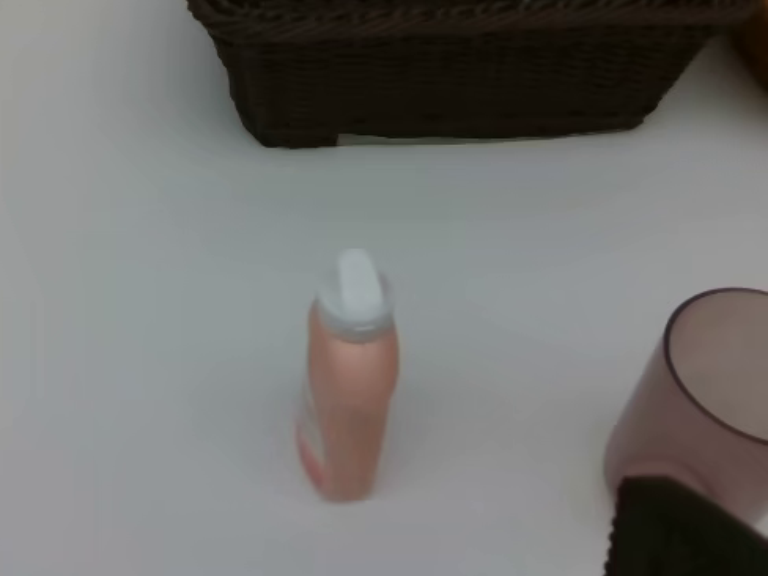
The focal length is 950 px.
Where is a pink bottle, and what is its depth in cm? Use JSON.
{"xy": [350, 384], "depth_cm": 34.2}
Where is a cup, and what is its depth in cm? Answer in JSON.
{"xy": [707, 384], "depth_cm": 37.6}
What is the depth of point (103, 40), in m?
0.597
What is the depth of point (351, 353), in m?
0.339
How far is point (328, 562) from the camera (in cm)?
38.7
